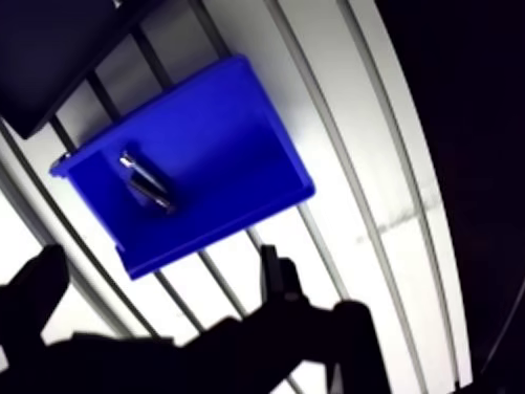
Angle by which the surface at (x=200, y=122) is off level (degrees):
2
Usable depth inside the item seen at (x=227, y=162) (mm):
72
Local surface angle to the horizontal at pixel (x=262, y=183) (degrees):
87
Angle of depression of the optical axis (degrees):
65
